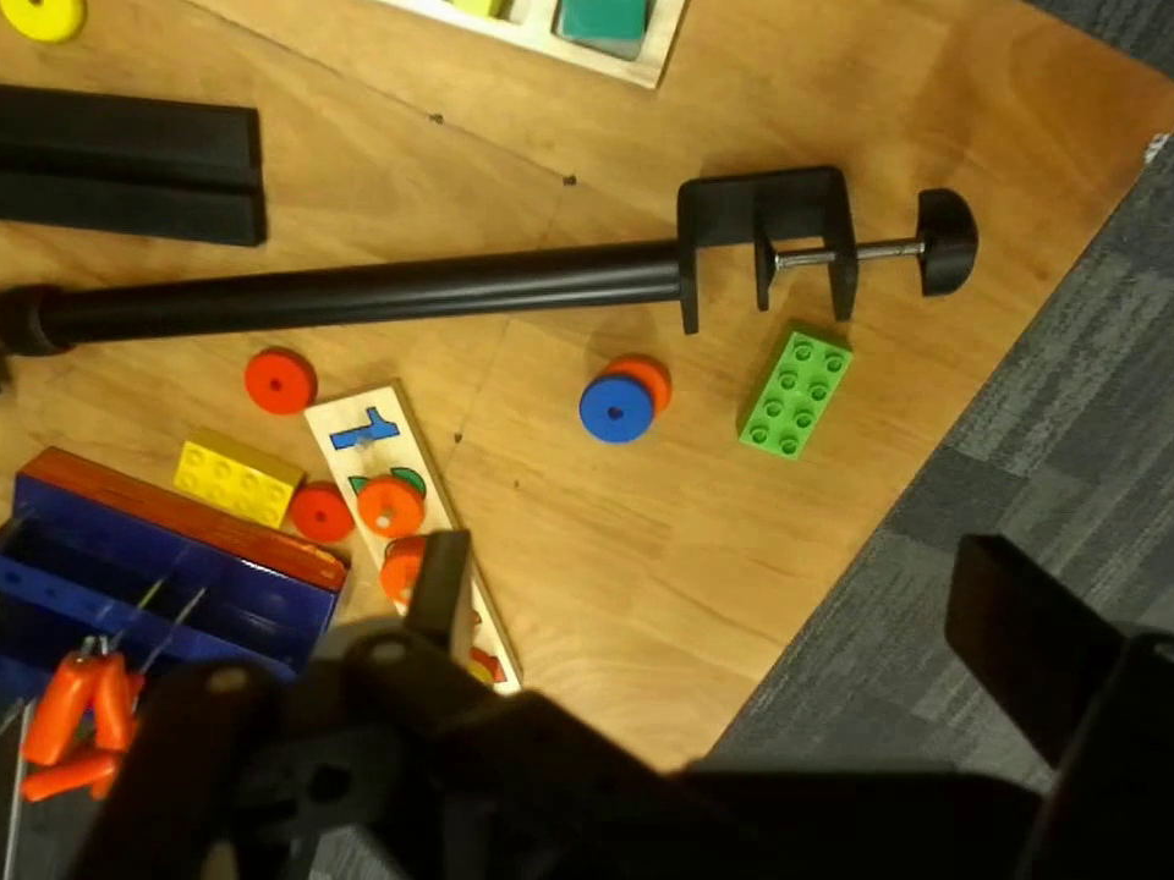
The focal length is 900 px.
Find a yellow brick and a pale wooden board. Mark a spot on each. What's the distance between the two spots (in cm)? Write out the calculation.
Yellow brick: at (230, 474), depth ≈ 49.8 cm
Pale wooden board: at (333, 417), depth ≈ 48.2 cm
Gap in the image plane ≈ 6.9 cm
Depth gap = 49.8 - 48.2 = 1.6 cm
Straight-line distance = √(gap in the image plane² + depth gap²) = √(6.9² + 1.6²) = 7.1 cm
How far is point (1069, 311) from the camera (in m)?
1.228
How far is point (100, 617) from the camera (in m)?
0.467
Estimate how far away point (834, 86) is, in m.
0.385
